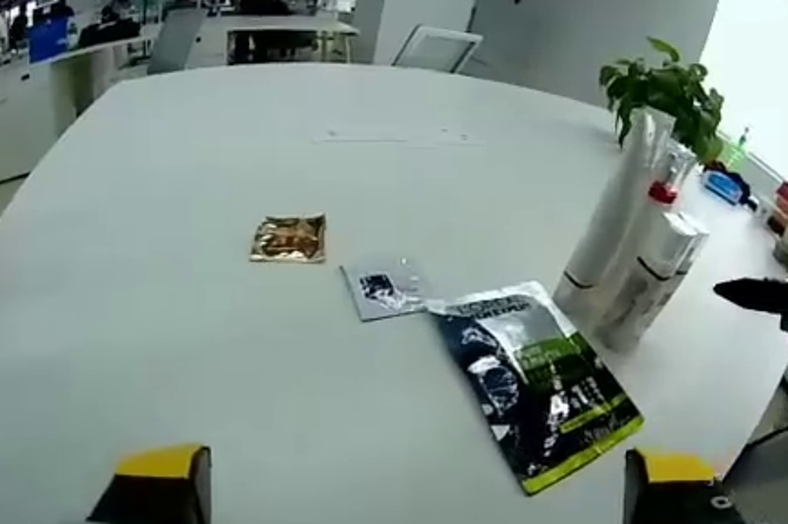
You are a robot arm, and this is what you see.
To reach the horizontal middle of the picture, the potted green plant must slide left.
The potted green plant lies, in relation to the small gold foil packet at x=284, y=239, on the right side of it in the image.
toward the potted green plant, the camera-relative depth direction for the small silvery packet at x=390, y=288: farther
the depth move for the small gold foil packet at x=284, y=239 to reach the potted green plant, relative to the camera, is farther
